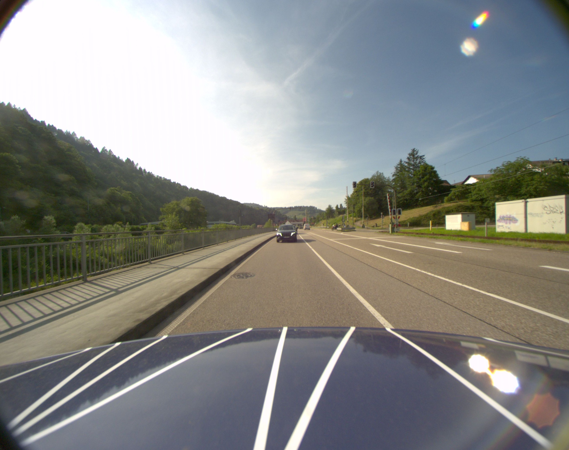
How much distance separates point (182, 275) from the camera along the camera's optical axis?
628 cm

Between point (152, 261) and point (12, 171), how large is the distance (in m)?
80.9

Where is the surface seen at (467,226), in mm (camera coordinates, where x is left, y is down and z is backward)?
(-21110, -99, -23128)

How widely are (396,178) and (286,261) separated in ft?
266

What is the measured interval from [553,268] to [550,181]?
59335mm

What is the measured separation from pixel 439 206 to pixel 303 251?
60.4 meters

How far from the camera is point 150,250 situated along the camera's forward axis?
24.9 ft

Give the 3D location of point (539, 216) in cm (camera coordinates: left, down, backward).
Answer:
(-2119, -91, -1670)

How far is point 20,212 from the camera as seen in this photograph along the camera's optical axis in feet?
186

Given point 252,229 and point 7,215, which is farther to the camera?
point 7,215

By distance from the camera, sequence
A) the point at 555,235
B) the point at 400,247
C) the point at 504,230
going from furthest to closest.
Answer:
the point at 504,230, the point at 555,235, the point at 400,247

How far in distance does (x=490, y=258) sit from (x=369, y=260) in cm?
485

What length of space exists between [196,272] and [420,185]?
259ft

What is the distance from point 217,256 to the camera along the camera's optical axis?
1000cm

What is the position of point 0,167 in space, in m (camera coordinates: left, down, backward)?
(70.54, -14.70, -49.52)

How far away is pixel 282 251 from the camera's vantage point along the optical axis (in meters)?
12.5

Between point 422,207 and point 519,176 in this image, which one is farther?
point 422,207

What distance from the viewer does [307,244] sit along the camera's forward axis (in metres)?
16.9

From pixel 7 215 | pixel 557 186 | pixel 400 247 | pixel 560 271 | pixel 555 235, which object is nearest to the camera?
pixel 560 271

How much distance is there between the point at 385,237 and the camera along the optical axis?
71.0 ft

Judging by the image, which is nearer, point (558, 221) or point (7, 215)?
point (558, 221)

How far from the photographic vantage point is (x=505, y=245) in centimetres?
1054

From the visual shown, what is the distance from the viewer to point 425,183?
6429cm
